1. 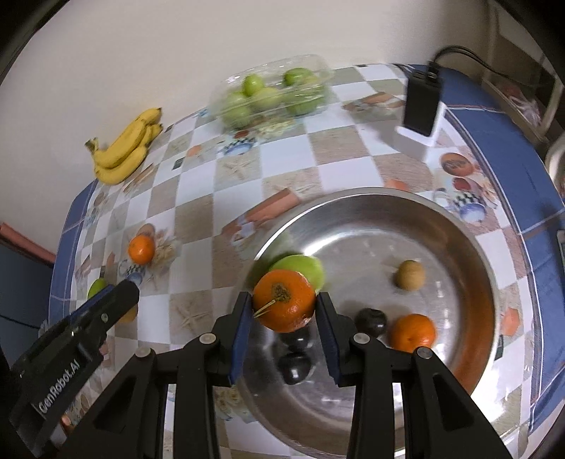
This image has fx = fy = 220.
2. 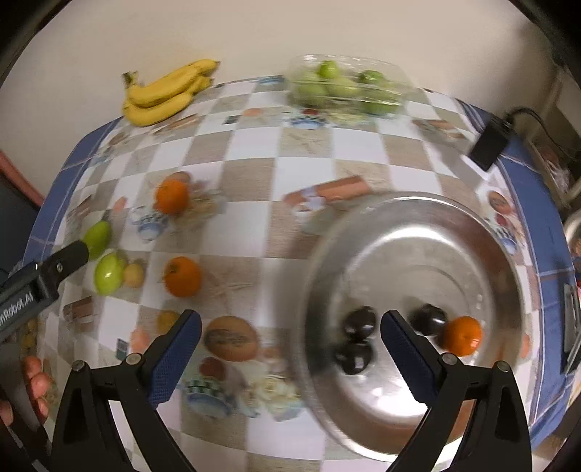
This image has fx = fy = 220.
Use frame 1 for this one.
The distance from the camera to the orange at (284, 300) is 0.11 metres.
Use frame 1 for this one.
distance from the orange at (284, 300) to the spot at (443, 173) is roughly 0.23 metres
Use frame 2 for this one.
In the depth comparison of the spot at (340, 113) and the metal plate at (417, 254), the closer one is the metal plate at (417, 254).
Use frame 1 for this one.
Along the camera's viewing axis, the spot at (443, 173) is 0.19 metres out.
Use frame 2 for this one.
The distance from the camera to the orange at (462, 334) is 0.13 metres.
